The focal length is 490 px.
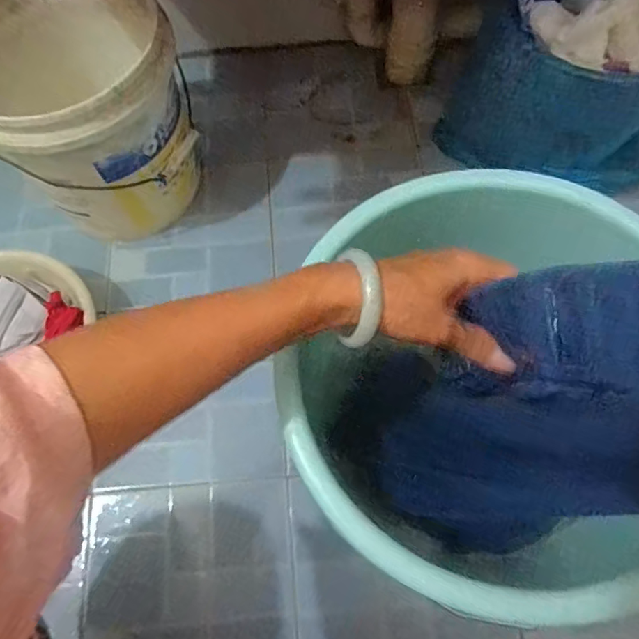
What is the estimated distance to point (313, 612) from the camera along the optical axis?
22.45 inches

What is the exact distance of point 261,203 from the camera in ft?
2.49

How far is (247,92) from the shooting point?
0.82 m

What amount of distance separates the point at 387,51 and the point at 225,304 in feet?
2.41

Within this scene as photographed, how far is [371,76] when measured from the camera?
85.6 cm

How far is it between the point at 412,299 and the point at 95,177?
0.48 metres

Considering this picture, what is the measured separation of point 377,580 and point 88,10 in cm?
82.6

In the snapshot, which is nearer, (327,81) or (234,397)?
(234,397)

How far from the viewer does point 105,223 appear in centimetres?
68.7

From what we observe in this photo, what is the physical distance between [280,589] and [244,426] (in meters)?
0.20

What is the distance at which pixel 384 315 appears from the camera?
0.29 meters

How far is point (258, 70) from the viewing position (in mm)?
851

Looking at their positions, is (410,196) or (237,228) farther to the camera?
(237,228)

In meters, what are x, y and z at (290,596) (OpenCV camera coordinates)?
(-0.034, 0.325, 0.577)

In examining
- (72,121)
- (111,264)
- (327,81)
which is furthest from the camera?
(327,81)

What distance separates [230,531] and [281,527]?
0.204 feet

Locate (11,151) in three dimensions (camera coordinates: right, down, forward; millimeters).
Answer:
(-330, -180, 513)

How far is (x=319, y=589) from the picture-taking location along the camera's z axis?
1.904ft

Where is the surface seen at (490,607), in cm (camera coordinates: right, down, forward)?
(10.7, 18.2, 31.5)

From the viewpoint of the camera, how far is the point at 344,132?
824 millimetres

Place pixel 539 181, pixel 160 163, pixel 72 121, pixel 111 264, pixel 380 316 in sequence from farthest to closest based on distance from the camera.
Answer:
1. pixel 111 264
2. pixel 160 163
3. pixel 72 121
4. pixel 539 181
5. pixel 380 316

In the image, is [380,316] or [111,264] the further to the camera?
[111,264]

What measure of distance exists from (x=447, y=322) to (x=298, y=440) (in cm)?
12.8
